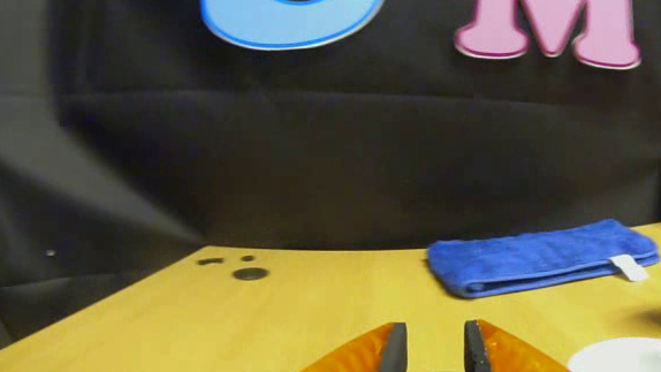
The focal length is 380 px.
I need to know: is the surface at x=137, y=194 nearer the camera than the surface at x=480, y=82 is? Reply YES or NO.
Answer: NO.
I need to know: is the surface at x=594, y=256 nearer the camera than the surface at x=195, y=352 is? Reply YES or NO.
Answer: NO.
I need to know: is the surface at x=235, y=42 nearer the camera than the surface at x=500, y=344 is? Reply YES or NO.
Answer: NO.
